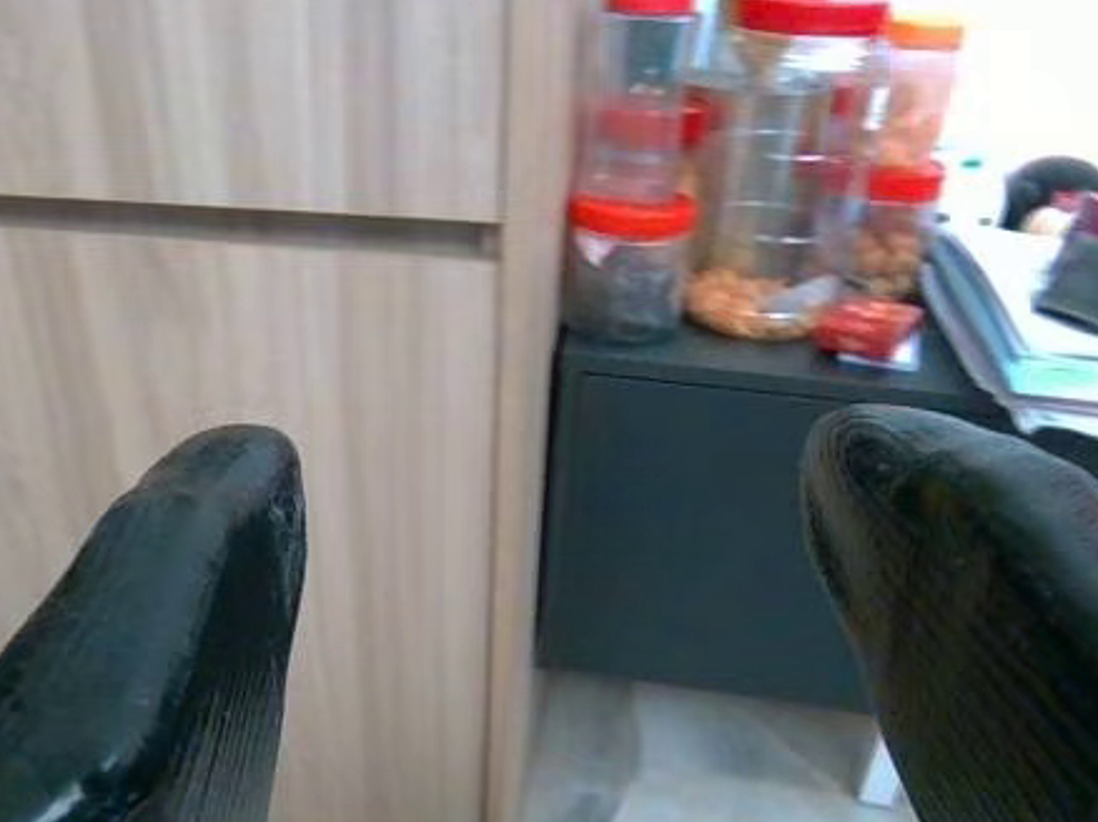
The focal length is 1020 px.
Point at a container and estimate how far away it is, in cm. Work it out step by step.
Position in the image: (627, 264)
Endpoints: (623, 342), (633, 204)
Span in the image = sqrt((633 - 623)**2 + (342 - 204)**2) = 138 px
True span ~ 10.6 cm
Distance from the camera = focal length * true span / span in the image = 1020 * 10.6 / 138 = 78.3 cm
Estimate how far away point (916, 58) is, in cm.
81.8
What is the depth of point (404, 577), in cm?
75.7
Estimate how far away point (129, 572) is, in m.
0.07
